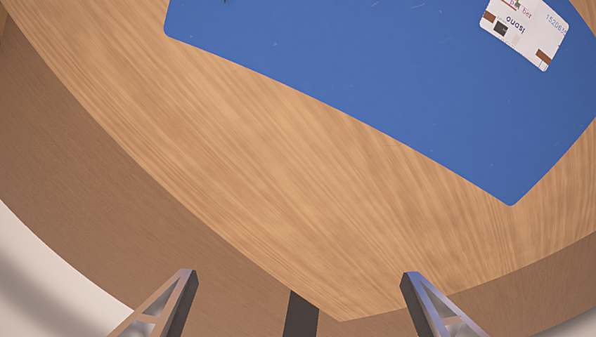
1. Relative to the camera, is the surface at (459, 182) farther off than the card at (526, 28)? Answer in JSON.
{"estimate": true}
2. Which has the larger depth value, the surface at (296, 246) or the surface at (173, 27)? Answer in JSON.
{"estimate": "surface at (296, 246)"}
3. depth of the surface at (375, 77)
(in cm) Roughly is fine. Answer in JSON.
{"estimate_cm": 23}
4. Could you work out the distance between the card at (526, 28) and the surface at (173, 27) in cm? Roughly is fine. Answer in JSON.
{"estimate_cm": 31}
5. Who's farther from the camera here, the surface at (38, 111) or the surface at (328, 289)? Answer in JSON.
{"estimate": "surface at (38, 111)"}
